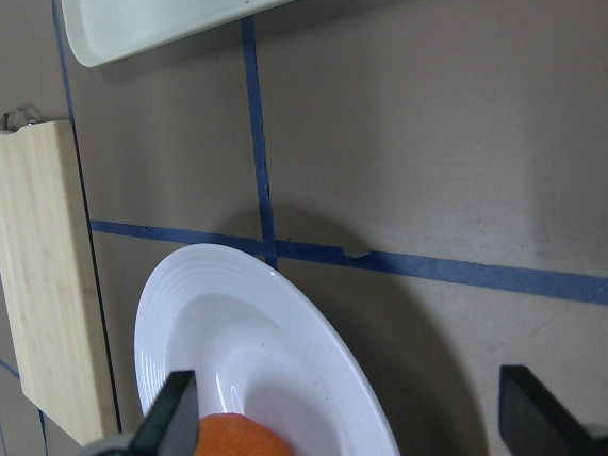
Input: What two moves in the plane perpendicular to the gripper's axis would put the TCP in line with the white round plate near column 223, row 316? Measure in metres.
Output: Move the gripper 0.063 metres to the left and 0.025 metres down.
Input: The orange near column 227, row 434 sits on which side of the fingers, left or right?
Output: For the orange near column 227, row 434, it's left.
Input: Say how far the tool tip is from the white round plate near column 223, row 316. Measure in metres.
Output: Looks like 0.146 metres.
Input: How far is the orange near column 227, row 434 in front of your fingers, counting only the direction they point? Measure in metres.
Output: 0.101 metres or so.
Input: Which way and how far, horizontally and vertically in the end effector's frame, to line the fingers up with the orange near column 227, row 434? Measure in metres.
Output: In the tool frame, pointing the fingers straight at the orange near column 227, row 434 calls for a shift of 0.057 metres to the left and 0.081 metres down.
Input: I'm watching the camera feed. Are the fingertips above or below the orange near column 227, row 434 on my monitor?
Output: In the picture, the fingertips are above the orange near column 227, row 434.
